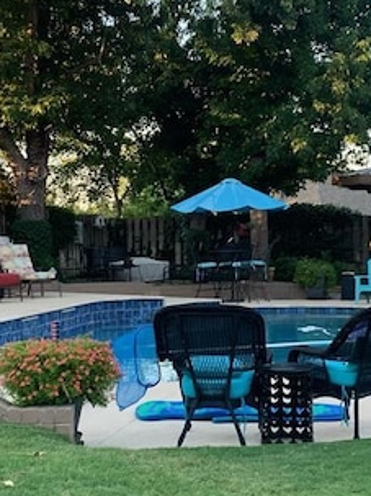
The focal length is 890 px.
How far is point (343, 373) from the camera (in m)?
5.520
